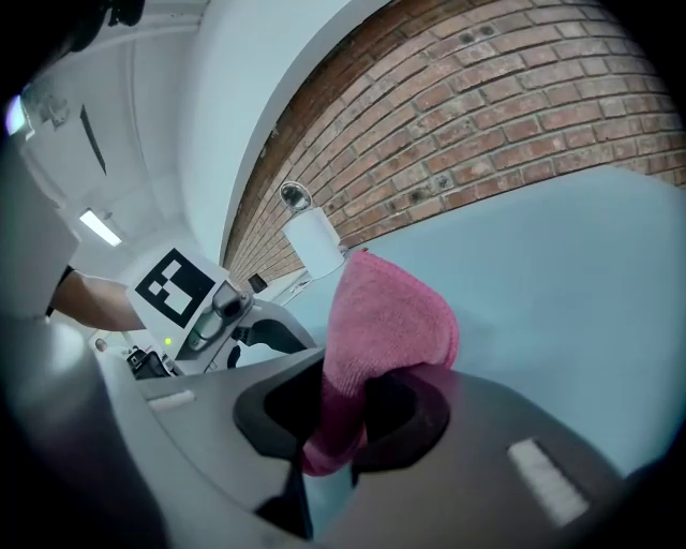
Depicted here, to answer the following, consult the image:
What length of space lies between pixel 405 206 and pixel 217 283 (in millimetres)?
537

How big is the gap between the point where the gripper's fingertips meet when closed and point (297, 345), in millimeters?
92

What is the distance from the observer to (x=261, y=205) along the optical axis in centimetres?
94.8

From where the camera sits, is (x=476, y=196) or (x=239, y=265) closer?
(x=476, y=196)

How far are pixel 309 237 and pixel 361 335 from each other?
1.530ft

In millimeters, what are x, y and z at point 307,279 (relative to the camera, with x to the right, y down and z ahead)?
(-148, 33, 627)

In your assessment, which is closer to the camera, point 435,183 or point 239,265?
point 435,183

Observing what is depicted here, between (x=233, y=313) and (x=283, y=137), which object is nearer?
(x=233, y=313)

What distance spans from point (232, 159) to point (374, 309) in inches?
40.51

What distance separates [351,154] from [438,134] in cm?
29.0

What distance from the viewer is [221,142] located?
2.063 ft

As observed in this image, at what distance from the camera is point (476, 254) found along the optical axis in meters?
0.199

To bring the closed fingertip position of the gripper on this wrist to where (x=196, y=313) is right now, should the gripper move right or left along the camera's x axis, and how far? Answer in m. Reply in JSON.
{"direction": "left", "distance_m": 0.113}

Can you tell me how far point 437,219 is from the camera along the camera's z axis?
1.386 ft

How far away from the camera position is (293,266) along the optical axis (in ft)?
3.665

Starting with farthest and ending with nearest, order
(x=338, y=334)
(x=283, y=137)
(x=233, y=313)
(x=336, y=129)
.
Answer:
(x=283, y=137)
(x=336, y=129)
(x=233, y=313)
(x=338, y=334)

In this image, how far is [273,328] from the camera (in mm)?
177

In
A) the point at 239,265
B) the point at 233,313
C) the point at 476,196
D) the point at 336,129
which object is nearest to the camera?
the point at 233,313

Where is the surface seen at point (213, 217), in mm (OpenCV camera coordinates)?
(-1237, -510, 1249)

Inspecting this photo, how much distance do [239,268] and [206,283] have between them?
7.833 ft

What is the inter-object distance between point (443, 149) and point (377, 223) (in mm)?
325

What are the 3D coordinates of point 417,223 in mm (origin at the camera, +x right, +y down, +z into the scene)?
(237, -155, 493)

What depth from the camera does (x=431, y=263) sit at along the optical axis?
25.2 centimetres

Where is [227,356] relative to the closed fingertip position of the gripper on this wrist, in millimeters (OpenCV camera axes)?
(-100, 25, 13)

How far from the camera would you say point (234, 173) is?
2.316ft

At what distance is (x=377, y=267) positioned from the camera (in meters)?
0.103

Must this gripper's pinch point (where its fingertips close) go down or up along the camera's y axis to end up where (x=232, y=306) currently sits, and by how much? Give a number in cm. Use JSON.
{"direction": "up", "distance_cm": 2.0}
